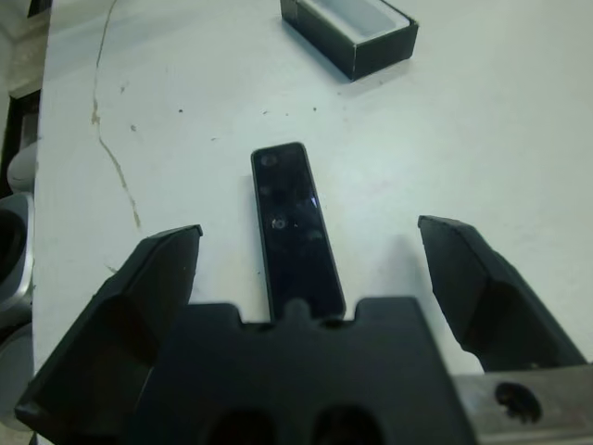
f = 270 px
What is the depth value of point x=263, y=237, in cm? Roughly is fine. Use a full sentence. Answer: The camera is separated from point x=263, y=237 by 12 centimeters.
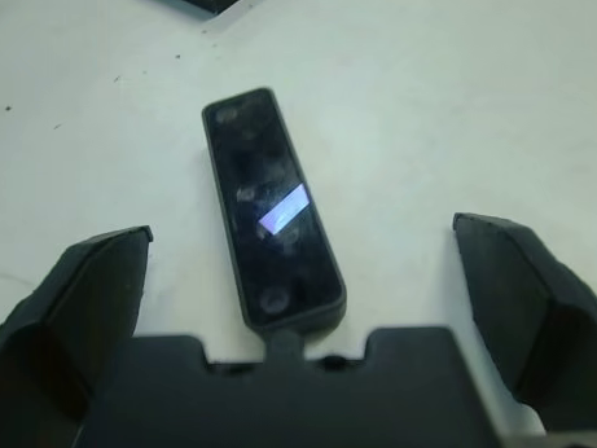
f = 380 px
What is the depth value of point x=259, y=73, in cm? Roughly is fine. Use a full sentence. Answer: The camera is separated from point x=259, y=73 by 18 centimeters.
